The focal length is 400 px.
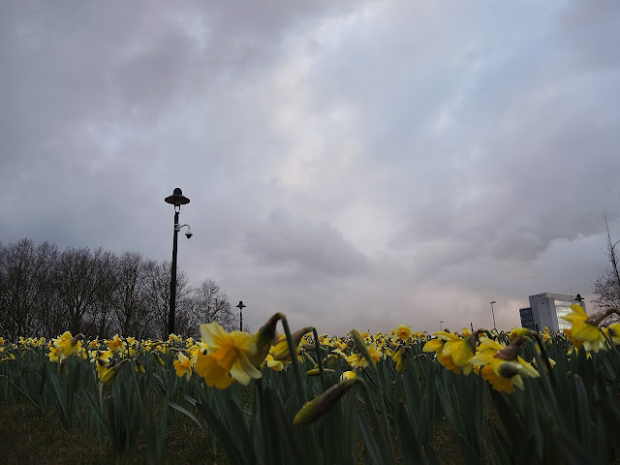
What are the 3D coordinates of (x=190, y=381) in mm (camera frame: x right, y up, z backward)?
(-1300, -1615, -4293)

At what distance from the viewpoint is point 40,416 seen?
405cm

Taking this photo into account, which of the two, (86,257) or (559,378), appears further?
(86,257)

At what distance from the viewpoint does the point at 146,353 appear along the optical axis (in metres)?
6.57

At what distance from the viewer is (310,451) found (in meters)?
1.32

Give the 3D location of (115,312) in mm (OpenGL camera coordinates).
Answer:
(-13770, -5666, -28016)

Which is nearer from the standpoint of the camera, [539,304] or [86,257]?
[86,257]

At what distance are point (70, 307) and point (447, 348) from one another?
97.5 feet

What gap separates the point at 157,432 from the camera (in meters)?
2.30

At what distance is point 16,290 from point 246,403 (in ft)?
87.3

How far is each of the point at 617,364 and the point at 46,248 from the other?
30712 mm

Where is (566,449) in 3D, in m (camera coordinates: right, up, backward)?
(0.61, -0.51, -0.94)

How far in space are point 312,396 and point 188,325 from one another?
28.2 meters

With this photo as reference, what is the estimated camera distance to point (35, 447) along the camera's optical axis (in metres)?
3.00

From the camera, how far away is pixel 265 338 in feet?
3.97

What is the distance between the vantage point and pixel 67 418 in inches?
133

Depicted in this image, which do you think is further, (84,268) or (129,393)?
(84,268)

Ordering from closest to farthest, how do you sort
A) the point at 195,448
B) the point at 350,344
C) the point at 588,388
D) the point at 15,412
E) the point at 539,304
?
1. the point at 588,388
2. the point at 195,448
3. the point at 15,412
4. the point at 350,344
5. the point at 539,304

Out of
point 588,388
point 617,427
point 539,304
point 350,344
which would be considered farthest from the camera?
point 539,304

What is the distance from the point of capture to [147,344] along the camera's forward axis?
7629 mm

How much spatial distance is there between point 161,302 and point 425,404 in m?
29.0

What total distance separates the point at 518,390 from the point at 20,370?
6.00 metres

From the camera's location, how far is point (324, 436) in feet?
4.79
